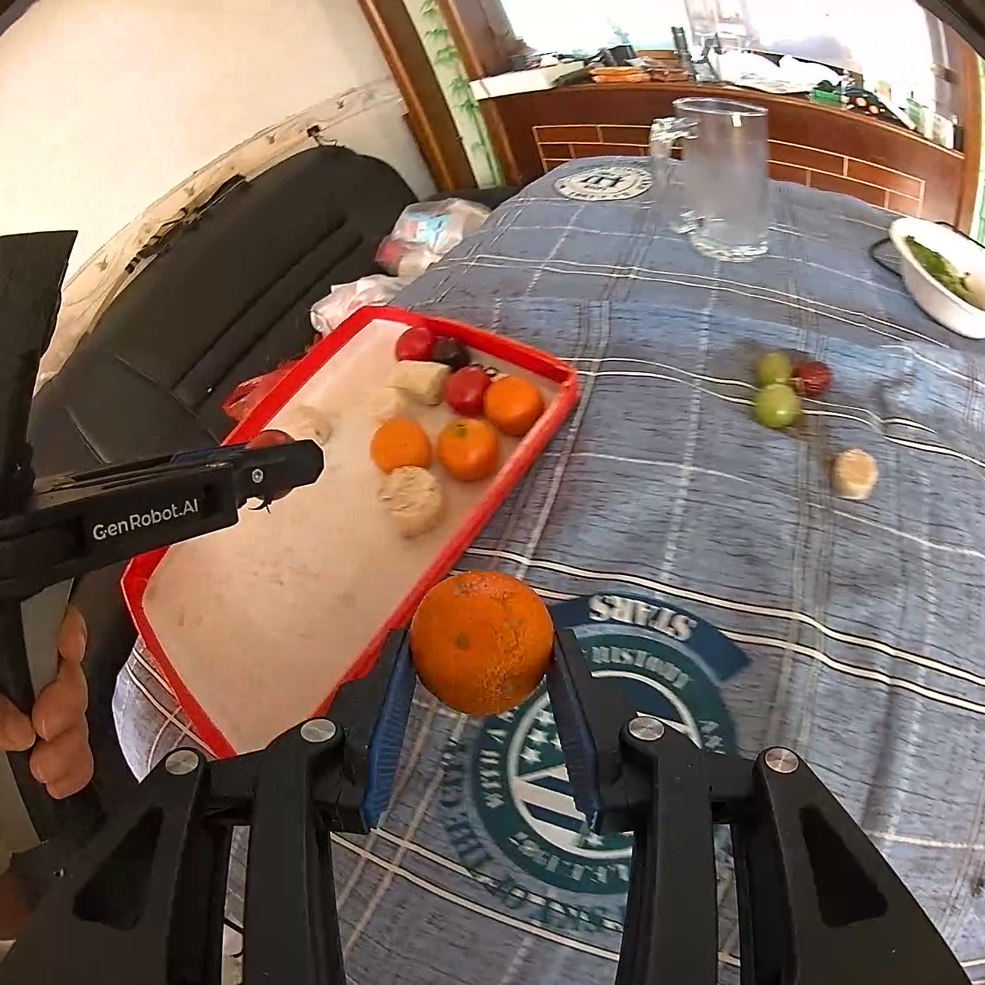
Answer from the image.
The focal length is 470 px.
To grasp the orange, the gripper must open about 3.4 centimetres.
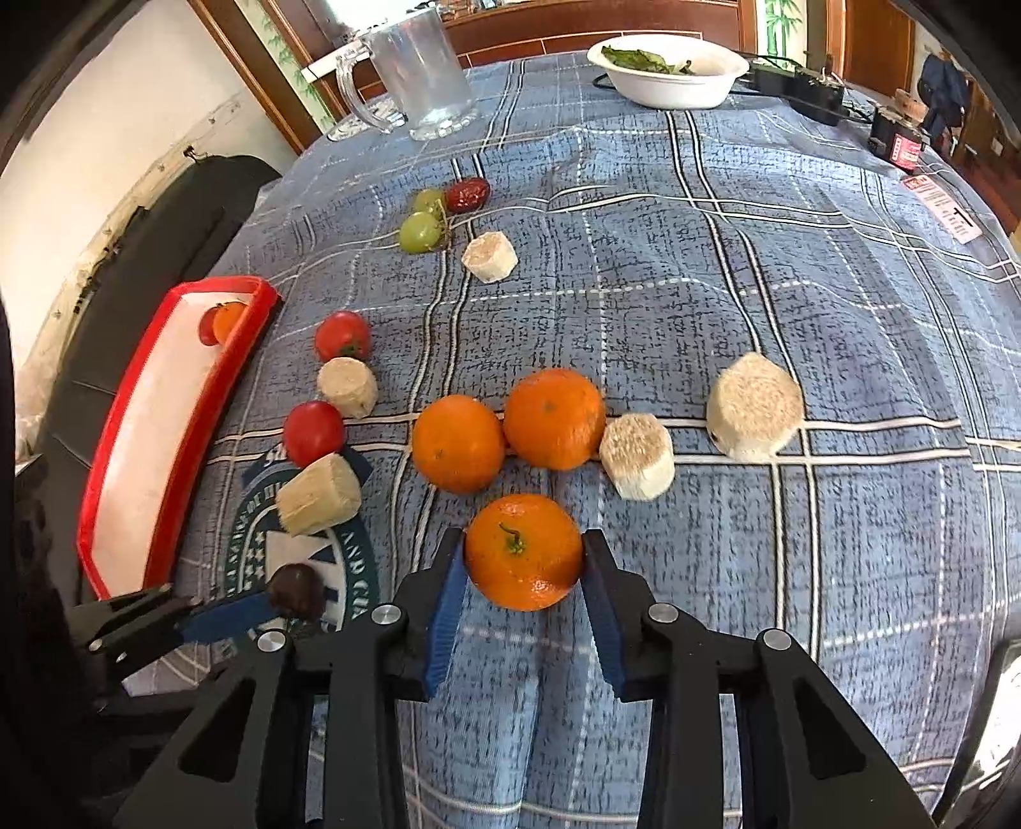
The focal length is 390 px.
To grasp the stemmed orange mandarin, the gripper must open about 3.3 centimetres.
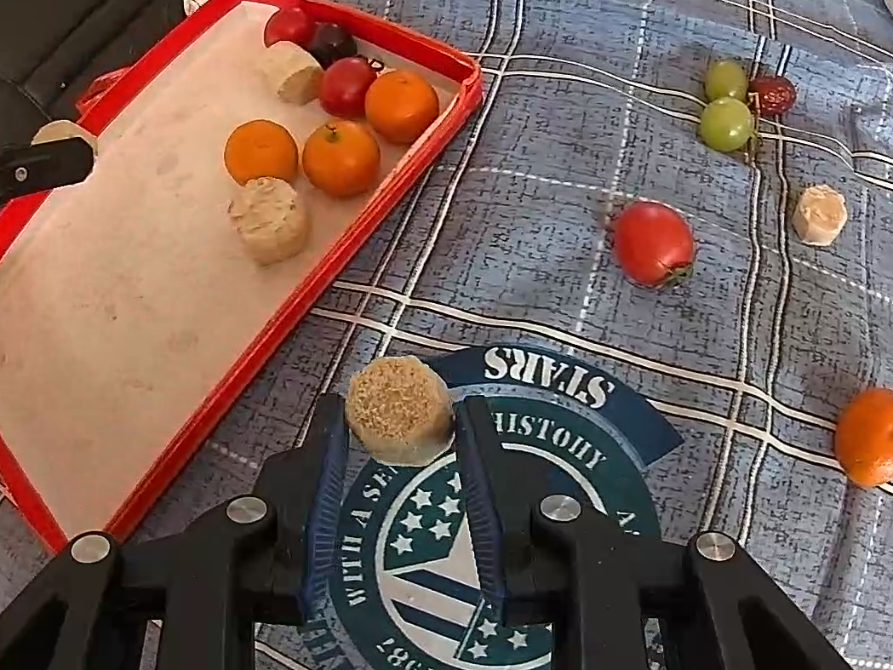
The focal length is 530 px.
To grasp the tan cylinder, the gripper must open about 2.4 centimetres.
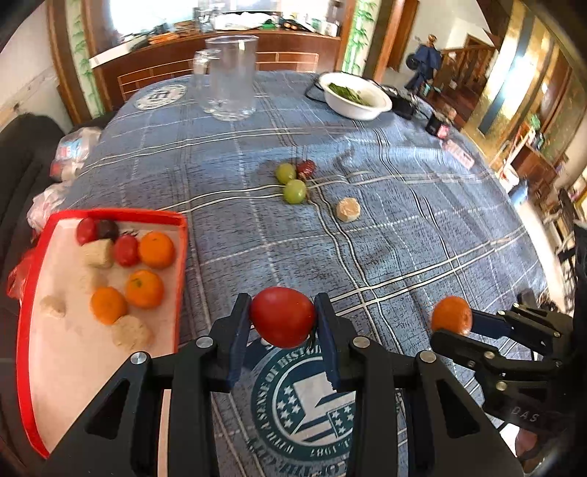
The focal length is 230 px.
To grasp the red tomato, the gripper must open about 3.4 centimetres.
